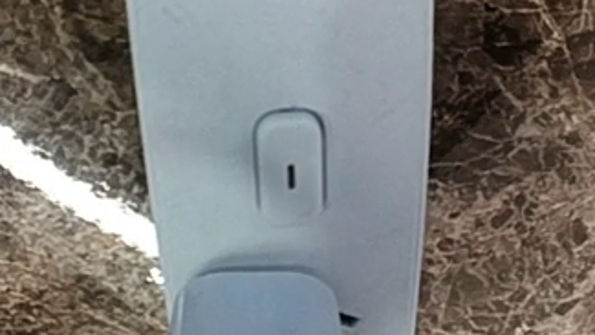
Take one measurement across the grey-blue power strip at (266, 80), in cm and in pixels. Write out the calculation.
Real size ≈ 4.3 cm
Edge pixels: (135, 78), (430, 84)
Size in the image = √((430 - 135)² + (84 - 78)²) = 295 px
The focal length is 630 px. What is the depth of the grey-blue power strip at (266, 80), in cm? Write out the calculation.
Depth = focal length × real size / size in the image = 630 × 4.3 / 295 = 9.2 cm
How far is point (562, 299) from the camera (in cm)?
14.3
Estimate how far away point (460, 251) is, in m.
0.135
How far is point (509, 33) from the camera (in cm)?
11.6
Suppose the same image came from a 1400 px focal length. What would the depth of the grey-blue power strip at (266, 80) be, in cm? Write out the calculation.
Depth = focal length × real size / size in the image = 1400 × 4.3 / 295 = 20.4 cm
